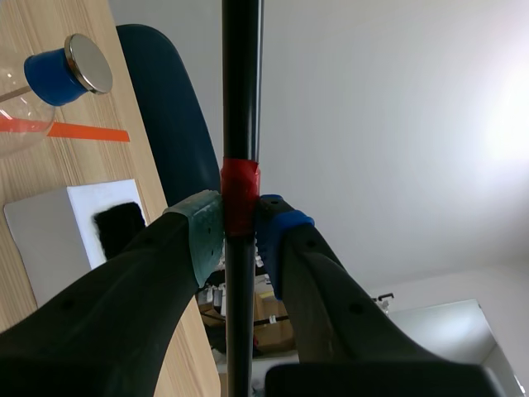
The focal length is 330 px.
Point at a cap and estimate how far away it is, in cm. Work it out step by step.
Position in the image: (78, 65)
Endpoints: (34, 91), (103, 56)
Span in pixels = √((103 - 34)² + (91 - 56)²) = 77 px
Actual span ≈ 6.0 cm
Distance = focal length × actual span / span in pixels = 330 × 6.0 / 77 = 25.7 cm
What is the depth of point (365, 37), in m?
1.271
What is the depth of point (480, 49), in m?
1.323
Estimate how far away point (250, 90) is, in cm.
10.6
